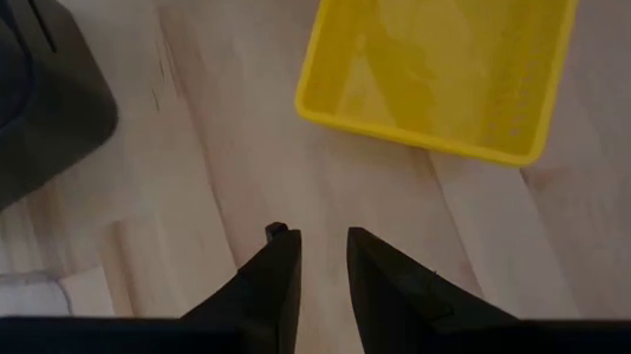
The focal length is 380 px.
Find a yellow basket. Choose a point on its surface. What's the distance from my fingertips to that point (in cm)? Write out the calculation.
Where the fingertips would meet: pixel (330, 248), depth ≈ 11.0 cm
Yellow basket: pixel (437, 48), depth ≈ 24.0 cm
Ahead = object depth - fingertip depth = 24.0 - 11.0 = 13.0 cm
Right of the fingertips ≈ 8.0 cm
Down from the fingertips ≈ -10.3 cm
Distance = sqrt(ahead^2 + right^2 + down^2) = sqrt(13.0^2 + 8.0^2 + (-10.3)^2) = 18.4 cm
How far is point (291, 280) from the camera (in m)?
0.074
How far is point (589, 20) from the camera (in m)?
0.231
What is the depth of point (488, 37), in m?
0.236
